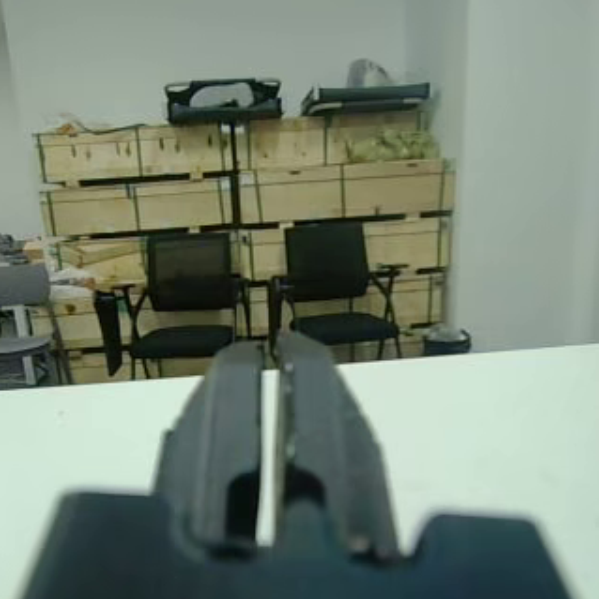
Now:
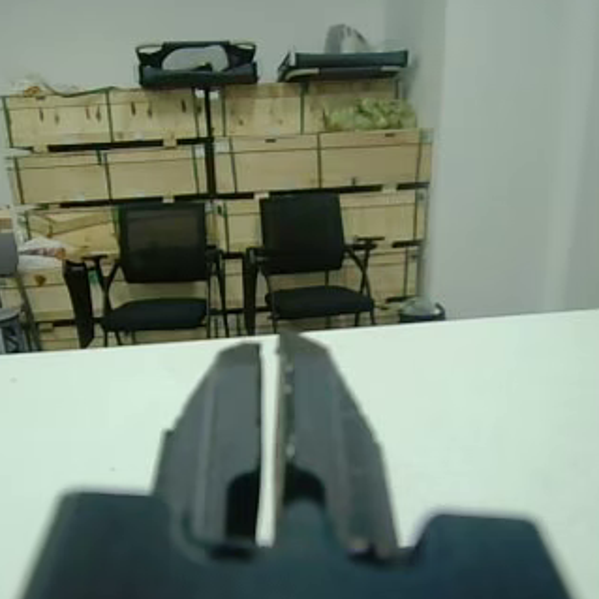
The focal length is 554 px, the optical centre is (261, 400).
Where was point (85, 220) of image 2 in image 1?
[114, 251]
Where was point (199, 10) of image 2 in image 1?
[226, 49]
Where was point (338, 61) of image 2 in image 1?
[361, 94]
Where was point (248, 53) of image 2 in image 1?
[273, 89]
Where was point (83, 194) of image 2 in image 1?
[112, 226]
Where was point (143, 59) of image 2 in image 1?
[172, 96]
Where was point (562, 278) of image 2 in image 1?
[589, 304]
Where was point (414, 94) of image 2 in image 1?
[436, 125]
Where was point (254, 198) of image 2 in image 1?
[279, 227]
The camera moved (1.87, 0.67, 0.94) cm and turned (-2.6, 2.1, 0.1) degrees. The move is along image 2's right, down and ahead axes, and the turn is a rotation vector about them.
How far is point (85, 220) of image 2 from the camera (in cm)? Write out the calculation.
In image 1: (114, 251)
Lens distortion: small
Without the rotation = (114, 251) rotated by (2.6, -2.1, -0.1) degrees = (90, 222)
Shift in x = 90 − 85 = 5 px, too small to triangulate
Depth by eye ≈ 291.1 cm
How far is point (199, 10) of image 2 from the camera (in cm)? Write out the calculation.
In image 1: (226, 49)
Lens distortion: small
Without the rotation = (226, 49) rotated by (2.6, -2.1, -0.1) degrees = (204, 12)
Shift in x = 204 − 199 = 5 px, too small to triangulate
Depth by eye ≈ 278.7 cm
